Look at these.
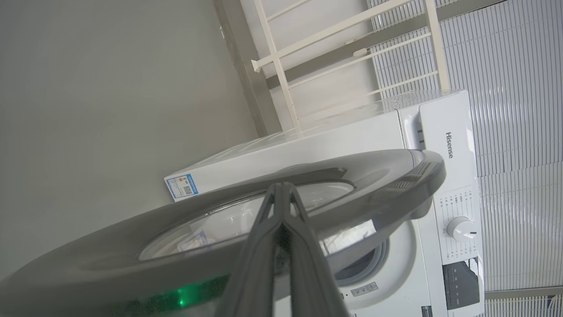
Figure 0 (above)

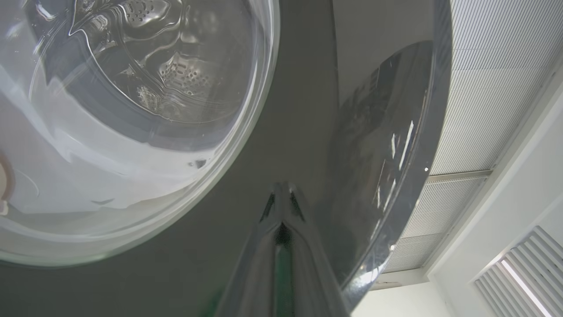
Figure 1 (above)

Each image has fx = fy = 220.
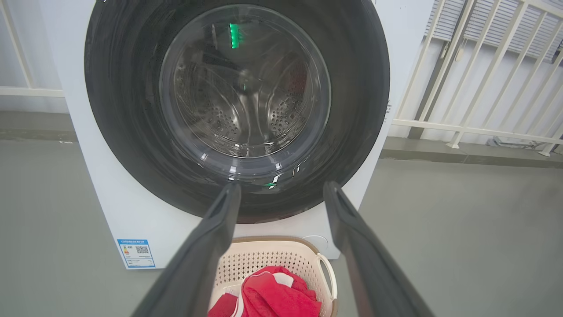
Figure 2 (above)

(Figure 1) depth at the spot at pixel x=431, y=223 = 2130 mm
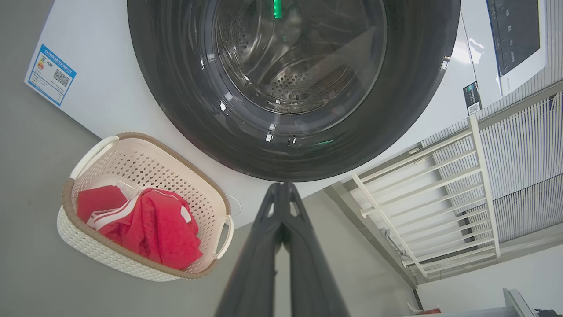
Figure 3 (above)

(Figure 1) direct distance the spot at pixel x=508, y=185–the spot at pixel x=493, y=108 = 707 mm
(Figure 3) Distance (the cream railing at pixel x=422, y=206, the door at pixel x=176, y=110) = 2022 mm
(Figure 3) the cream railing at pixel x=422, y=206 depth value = 1804 mm
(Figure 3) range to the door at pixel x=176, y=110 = 387 mm
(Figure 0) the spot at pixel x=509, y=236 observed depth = 1451 mm
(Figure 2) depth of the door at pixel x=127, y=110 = 341 mm
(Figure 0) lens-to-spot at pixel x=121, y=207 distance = 599 mm
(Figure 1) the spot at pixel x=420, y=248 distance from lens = 2388 mm
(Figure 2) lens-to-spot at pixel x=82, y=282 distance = 532 mm
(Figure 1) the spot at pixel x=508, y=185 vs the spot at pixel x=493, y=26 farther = The spot at pixel x=508, y=185
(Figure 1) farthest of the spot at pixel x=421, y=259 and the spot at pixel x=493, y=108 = The spot at pixel x=421, y=259
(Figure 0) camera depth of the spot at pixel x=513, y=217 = 1401 mm
